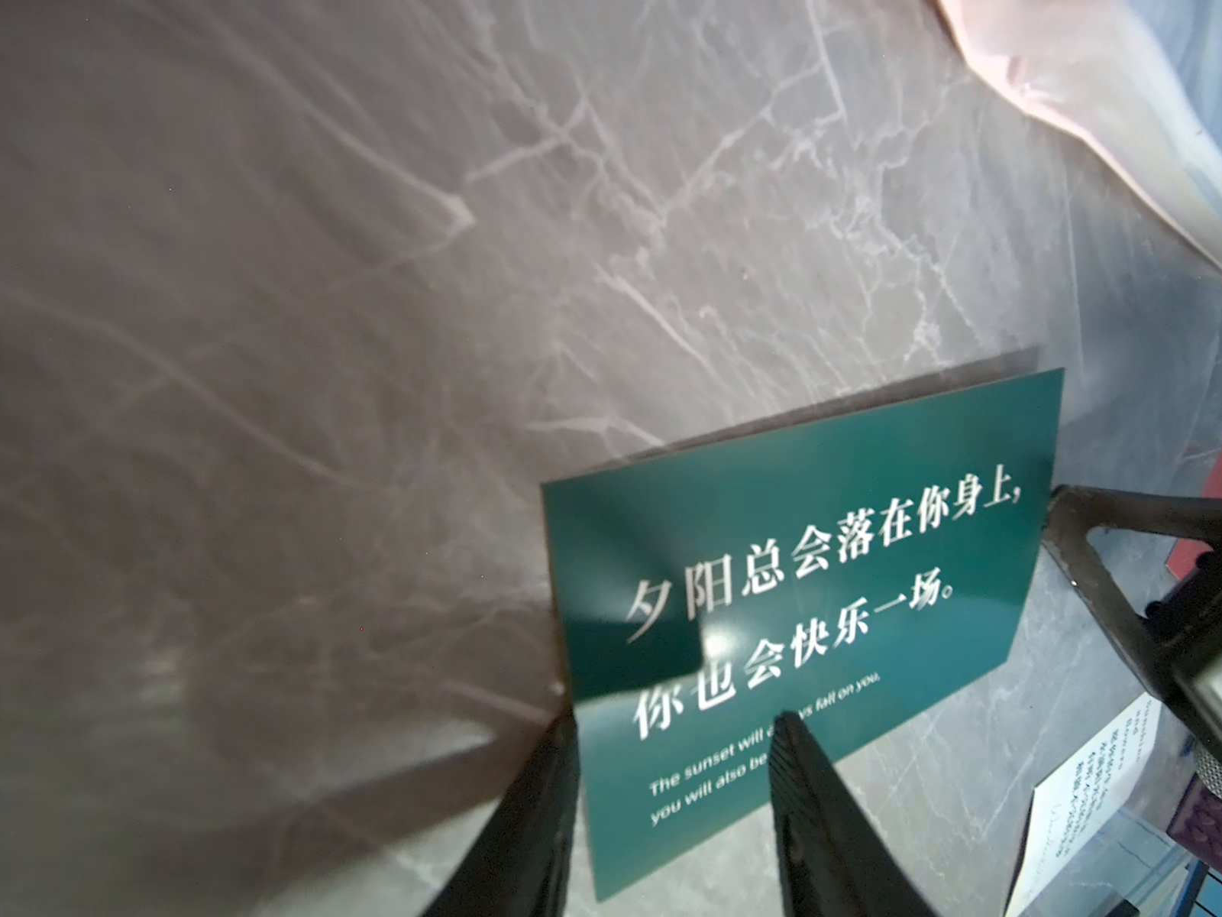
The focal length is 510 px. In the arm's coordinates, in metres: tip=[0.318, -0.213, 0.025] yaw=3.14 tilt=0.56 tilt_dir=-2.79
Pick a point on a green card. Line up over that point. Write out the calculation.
Green card: pixel (799, 568)
Spot straight below the gripper: (653, 703)
Offset right in the picture ~ 0.036 m
Offset up in the picture ~ 0.019 m
Picture right, in the arm's axes = (cos(yaw), sin(yaw)) = (cos(3.14), sin(3.14)) = (-1.000, 0.002)
Picture up, in the arm's axes = (-sin(yaw), cos(yaw)) = (-0.002, -1.000)
Move = offset right * picture right + offset up * picture up = 0.036 * (-1.000, 0.002) + 0.019 * (-0.002, -1.000) = (-0.036, -0.019) m
New position = tip + move = (0.318, -0.213) + (-0.036, -0.019) = (0.282, -0.232) m
Distance to move = sqrt((-0.036)**2 + (-0.019)**2) = 0.041 m
Lined up already (within 0.02 m)? 0.041 >= 0.02, so no
